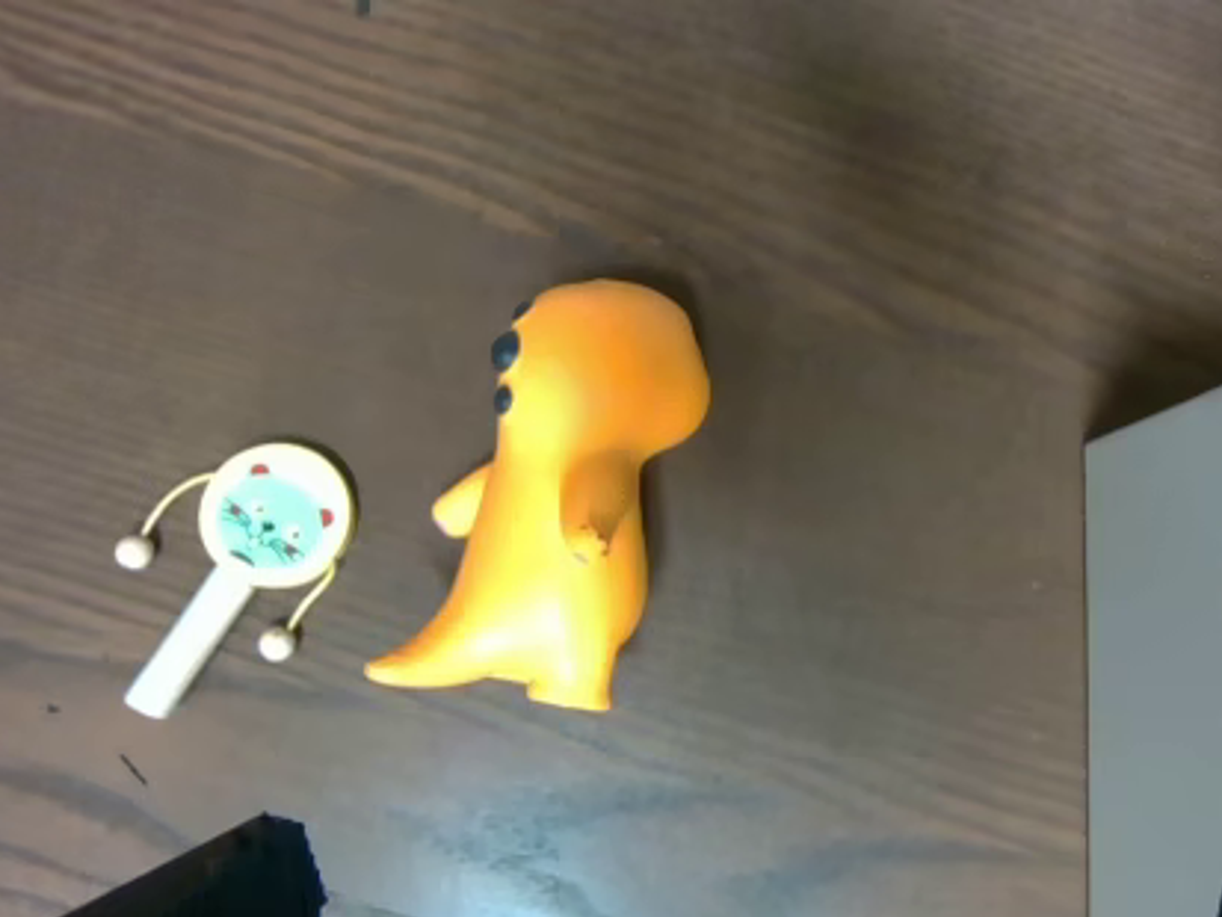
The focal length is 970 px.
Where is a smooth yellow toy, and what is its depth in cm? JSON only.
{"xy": [602, 397], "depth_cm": 29.4}
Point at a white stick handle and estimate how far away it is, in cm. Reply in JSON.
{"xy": [220, 601], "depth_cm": 32.7}
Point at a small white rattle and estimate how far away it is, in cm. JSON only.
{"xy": [279, 498], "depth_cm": 33.3}
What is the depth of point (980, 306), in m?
0.37
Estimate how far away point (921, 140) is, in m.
0.37
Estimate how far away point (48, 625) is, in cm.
33.0
